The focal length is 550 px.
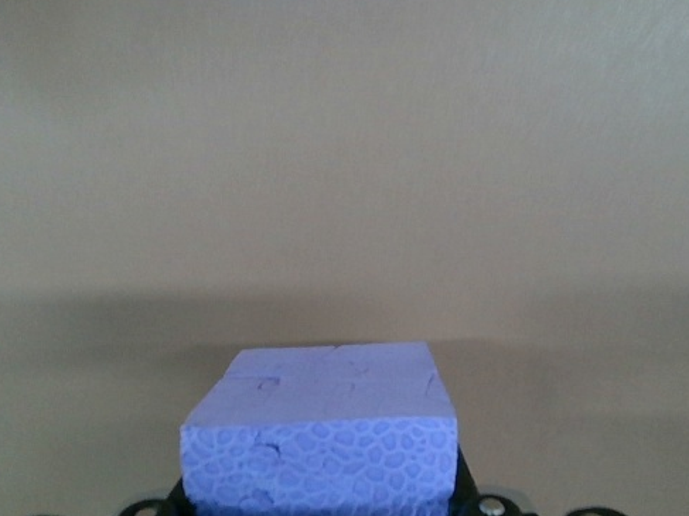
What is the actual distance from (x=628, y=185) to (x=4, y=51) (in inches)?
9.42

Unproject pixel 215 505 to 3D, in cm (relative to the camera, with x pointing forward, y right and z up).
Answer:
(11.9, -2.7, -5.3)

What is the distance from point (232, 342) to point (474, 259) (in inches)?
3.94

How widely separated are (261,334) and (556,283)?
115mm

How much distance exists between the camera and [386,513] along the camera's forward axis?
0.389 ft

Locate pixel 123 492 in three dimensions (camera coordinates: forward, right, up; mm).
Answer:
(235, -93, -99)

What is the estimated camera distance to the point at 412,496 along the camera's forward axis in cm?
11.8

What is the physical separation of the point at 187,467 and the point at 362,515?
39 mm

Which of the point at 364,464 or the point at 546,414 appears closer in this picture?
the point at 364,464

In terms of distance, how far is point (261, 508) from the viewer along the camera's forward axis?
0.119m

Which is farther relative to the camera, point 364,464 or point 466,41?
point 466,41

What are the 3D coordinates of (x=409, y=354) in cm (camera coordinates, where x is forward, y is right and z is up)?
(16.7, 2.0, -2.9)

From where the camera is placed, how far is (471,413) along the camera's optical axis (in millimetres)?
212

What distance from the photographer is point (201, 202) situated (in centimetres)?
21.3

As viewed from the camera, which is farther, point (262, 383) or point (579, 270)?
point (579, 270)

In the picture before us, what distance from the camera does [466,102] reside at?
195mm

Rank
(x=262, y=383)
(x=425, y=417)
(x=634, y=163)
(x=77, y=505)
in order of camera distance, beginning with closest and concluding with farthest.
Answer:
(x=425, y=417)
(x=262, y=383)
(x=634, y=163)
(x=77, y=505)

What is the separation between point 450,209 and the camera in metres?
0.201

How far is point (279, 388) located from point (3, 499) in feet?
0.602

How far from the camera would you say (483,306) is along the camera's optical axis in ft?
0.672

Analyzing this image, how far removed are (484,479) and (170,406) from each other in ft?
0.428

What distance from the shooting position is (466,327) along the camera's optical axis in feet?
0.678

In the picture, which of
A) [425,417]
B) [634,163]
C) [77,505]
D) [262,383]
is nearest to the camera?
[425,417]
